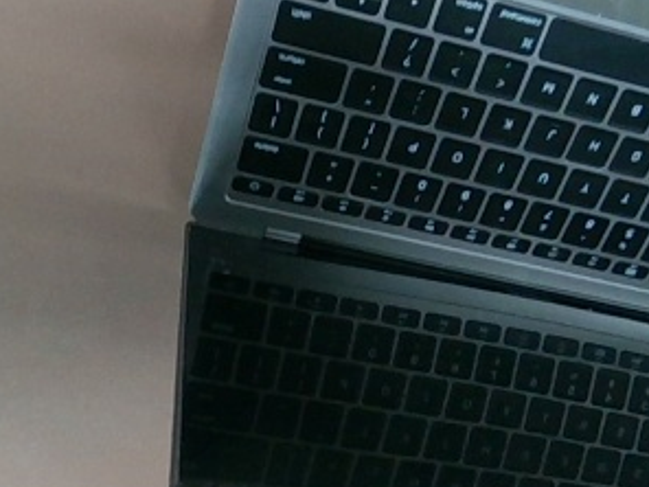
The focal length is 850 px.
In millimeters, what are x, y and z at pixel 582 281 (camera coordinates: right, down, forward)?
(112, 16, 380)

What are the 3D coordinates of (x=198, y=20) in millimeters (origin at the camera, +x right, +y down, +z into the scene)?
(-47, -83, 311)

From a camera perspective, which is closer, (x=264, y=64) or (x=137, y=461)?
(x=264, y=64)

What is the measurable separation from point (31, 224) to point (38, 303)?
0.040 m

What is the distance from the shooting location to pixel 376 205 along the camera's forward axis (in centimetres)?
35.1

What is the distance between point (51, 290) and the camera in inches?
14.36

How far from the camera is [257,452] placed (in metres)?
0.203

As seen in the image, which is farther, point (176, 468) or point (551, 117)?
point (551, 117)

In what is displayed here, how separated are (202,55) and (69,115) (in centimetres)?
5.8

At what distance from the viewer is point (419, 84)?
1.067 ft

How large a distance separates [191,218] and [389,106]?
93 millimetres

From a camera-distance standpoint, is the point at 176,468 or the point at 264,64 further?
the point at 264,64

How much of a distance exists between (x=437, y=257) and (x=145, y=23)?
155mm

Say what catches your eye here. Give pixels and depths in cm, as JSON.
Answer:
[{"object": "laptop", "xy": [544, 115], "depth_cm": 33.7}]

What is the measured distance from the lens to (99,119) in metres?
0.327

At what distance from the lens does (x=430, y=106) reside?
330 millimetres

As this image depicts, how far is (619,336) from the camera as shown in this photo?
362mm

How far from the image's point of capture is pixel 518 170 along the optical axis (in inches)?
13.68
